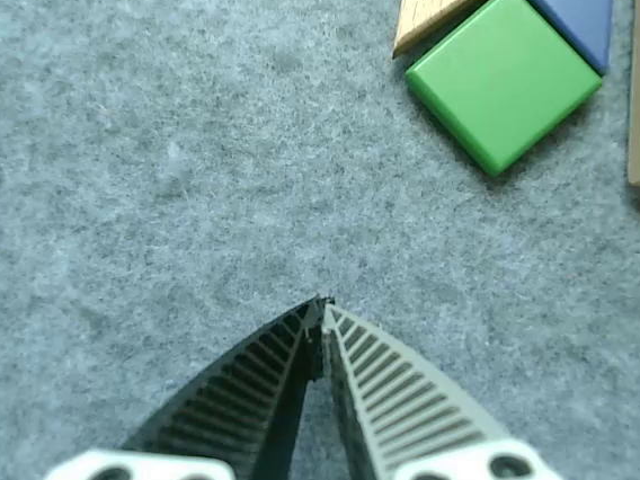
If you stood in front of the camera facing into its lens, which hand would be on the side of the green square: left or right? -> left
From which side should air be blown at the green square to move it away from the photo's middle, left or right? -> left
